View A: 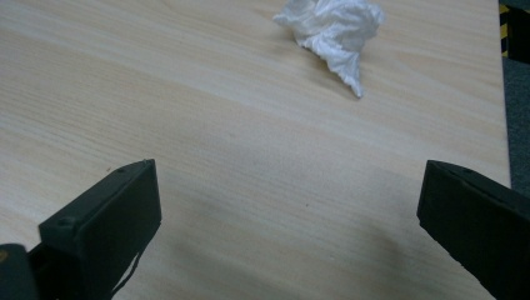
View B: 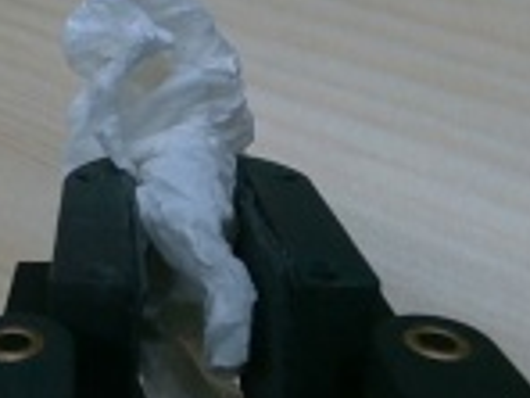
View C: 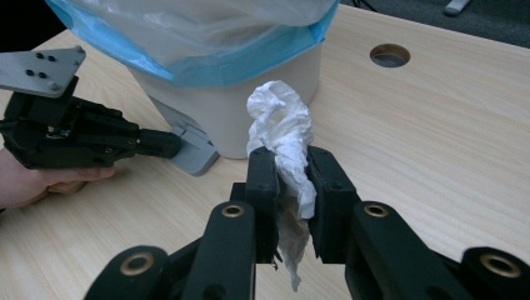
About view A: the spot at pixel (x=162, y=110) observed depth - 0.131 metres
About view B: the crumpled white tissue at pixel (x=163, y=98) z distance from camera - 0.117 metres
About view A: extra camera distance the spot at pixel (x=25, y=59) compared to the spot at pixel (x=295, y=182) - 0.027 metres
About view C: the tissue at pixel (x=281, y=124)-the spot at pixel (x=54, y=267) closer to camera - The tissue at pixel (x=281, y=124)
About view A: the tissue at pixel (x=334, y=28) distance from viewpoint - 0.133 metres
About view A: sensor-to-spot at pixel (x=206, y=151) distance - 0.122 metres
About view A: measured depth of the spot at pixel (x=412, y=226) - 0.110 metres
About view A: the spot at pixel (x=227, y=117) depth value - 0.131 metres
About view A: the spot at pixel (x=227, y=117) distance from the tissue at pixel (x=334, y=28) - 0.068 metres
